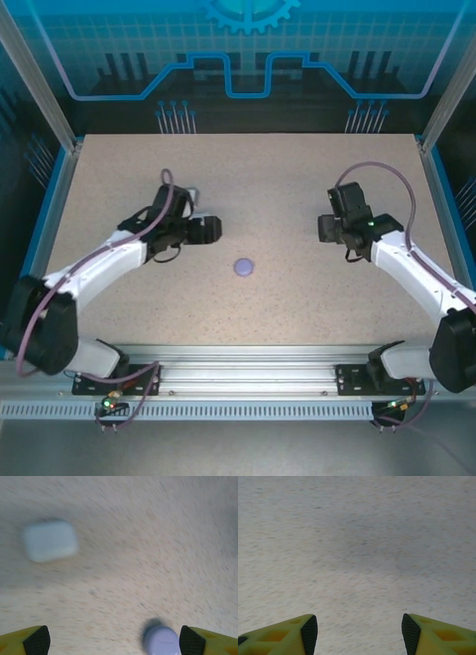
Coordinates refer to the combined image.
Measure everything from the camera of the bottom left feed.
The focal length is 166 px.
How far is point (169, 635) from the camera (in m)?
0.22
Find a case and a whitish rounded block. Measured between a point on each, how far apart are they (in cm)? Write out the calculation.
Case: pixel (161, 644), depth ~ 21.7 cm
Whitish rounded block: pixel (50, 540), depth ~ 18.9 cm
Difference across the image ~ 18.8 cm
Depth difference = 21.7 - 18.9 = 2.8 cm
Total distance = sqrt(difference across the image**2 + depth difference**2) = sqrt(18.8**2 + 2.8**2) = 19.0 cm
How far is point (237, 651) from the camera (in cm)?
6.9
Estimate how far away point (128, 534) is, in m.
0.25
